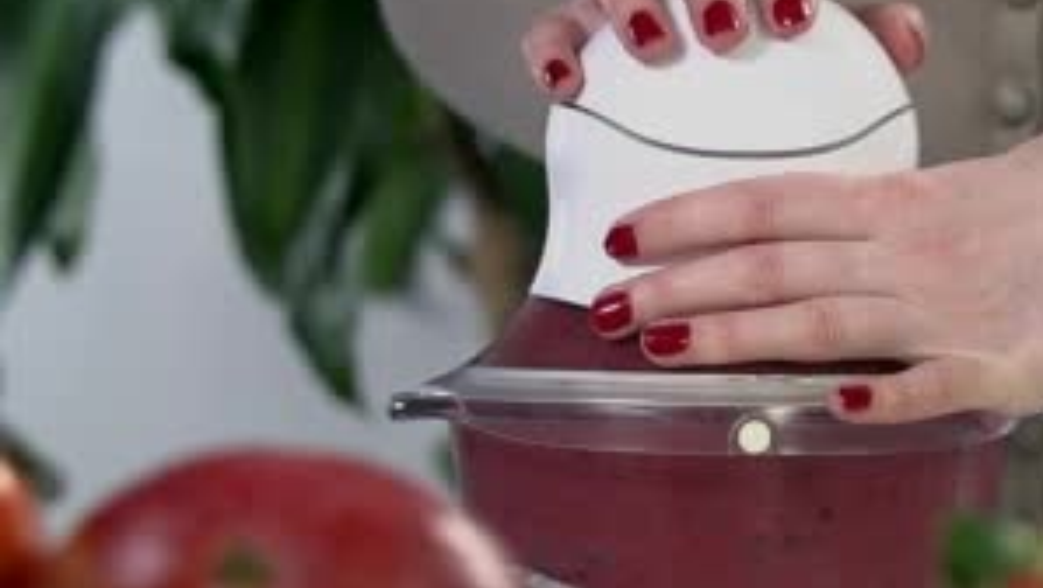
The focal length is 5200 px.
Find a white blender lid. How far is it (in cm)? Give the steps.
Position in the image: (708, 131)
Edge pixels: (547, 194), (890, 61)
Size in pixels = √((890 - 547)² + (194 - 61)²) = 368 px
Physical size ≈ 9.5 cm
Depth = focal length × physical size / size in pixels = 5200 × 9.5 / 368 = 134.2 cm
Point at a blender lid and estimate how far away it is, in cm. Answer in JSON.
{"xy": [680, 411], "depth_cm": 132.2}
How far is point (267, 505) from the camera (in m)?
0.927
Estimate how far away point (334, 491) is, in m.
0.932
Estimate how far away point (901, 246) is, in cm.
135.1
